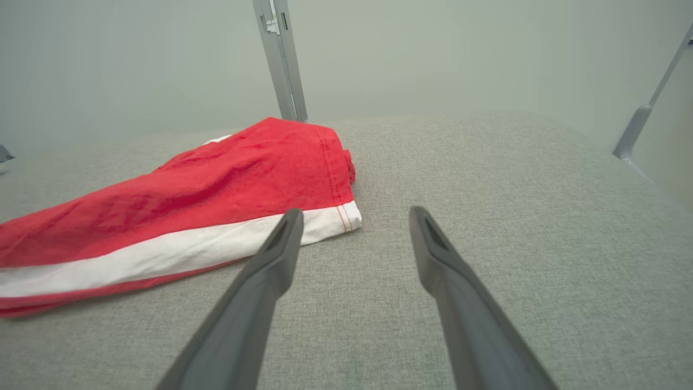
Give an estimate of the distance between the spot at (86, 199) and the garment @ (189, 211). (in cm) Reply in plain English.
Answer:
Around 7.8 cm, point to point.
Any idea how far the spot at (174, 140) is from the spot at (419, 327), in cm? Reply in plain English.
Answer:
Approximately 43.2 cm.
which is deeper the garment @ (189, 211) or the spot at (108, 25)
Reply in plain English.
Answer:
The spot at (108, 25) is the more distant one.
Is the spot at (174, 140) more than 90 cm from where the picture was taken?
Answer:
Nope
Relative to the camera, is the spot at (108, 327) nearer than the spot at (66, 84)?
Answer:
Yep
How much further from the lens than the spot at (419, 327) is the spot at (86, 199), in cm? Reply in plain English.
Answer:
That's about 3.2 cm.
The spot at (525, 313) is how far from the camera, in cm? Reply in plain English.
Answer:
It's roughly 17.1 cm from the lens.
